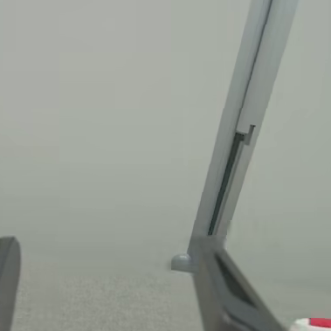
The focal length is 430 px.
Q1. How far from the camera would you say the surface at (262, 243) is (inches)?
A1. 32.5 in

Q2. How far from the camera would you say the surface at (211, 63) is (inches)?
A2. 29.1 in

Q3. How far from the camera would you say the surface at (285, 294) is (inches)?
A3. 19.3 in

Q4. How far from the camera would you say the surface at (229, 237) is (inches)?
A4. 32.2 in

